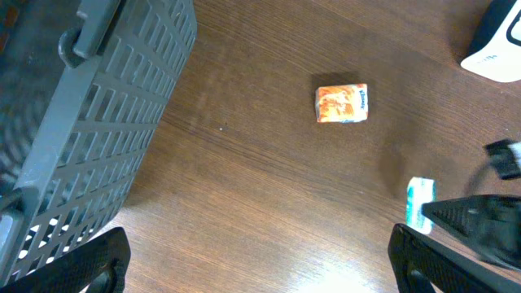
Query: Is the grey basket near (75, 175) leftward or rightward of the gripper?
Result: Hmm, left.
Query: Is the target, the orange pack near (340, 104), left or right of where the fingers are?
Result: Should be right.
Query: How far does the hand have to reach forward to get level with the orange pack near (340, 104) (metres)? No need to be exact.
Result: About 0.31 metres, forward only.
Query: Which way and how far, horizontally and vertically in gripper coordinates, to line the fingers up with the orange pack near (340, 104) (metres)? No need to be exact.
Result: To line the gripper up with the orange pack near (340, 104) in its own frame, it should move 0.12 metres to the right and 0.04 metres down.
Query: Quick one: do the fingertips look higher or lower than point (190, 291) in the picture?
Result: In the picture, the fingertips appear higher than point (190, 291).
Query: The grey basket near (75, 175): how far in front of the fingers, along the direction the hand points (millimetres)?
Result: Looks like 110 millimetres.
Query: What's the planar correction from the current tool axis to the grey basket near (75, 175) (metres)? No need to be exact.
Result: Move the gripper 0.15 metres to the left and 0.04 metres down.
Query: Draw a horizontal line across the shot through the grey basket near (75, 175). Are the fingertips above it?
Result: No.
